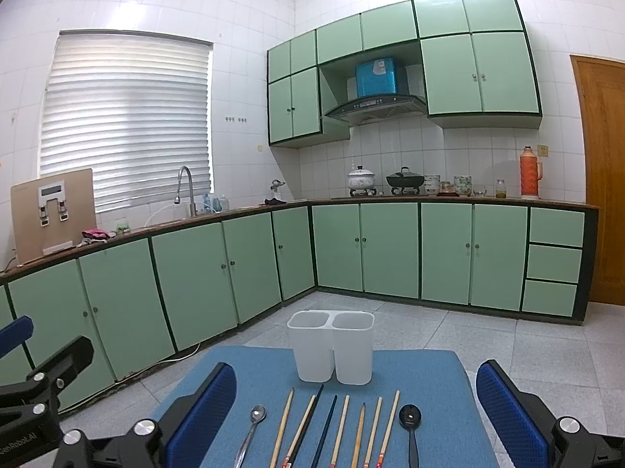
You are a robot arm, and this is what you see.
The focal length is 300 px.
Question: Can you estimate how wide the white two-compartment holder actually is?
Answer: Approximately 14.5 centimeters.

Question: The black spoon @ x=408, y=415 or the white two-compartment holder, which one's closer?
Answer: The black spoon.

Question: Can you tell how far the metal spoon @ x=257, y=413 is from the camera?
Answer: Approximately 44.7 centimeters.

